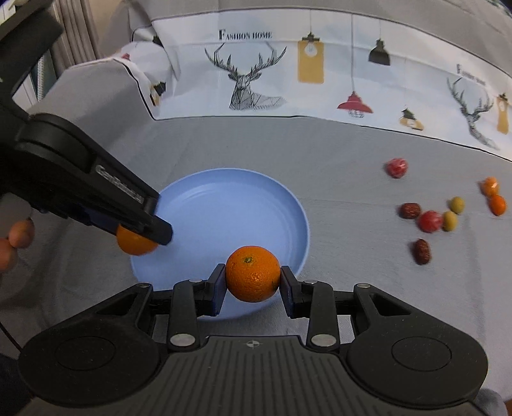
**Is the small orange at (x=253, y=270) wider than what fits between fingers that open to 1 cm? True or false?**
true

**Moving the small orange at (x=253, y=270) so it sits at the blue plate at (x=217, y=211): farther from the camera, or closer to the camera?**
farther

